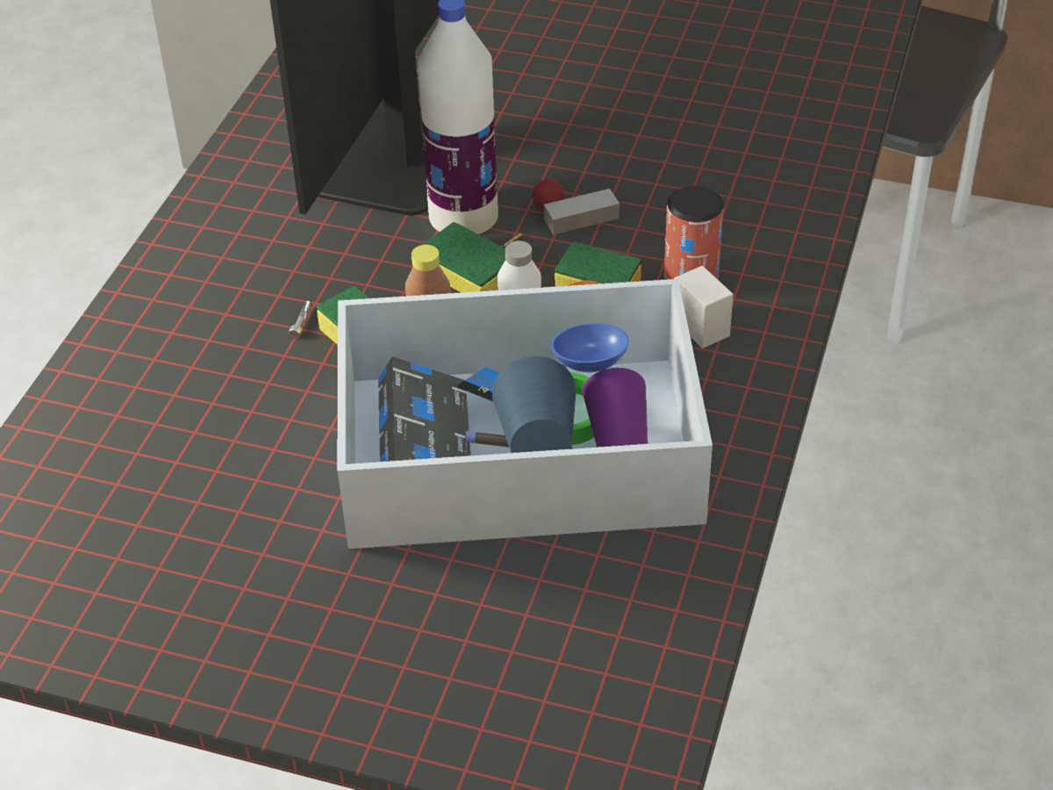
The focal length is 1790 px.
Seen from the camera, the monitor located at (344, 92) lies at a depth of 2.1 meters.
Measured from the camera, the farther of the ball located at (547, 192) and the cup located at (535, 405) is the ball.
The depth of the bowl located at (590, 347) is 2.0 meters.
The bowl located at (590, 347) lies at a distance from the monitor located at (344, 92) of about 0.5 meters.
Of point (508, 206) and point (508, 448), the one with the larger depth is point (508, 206).
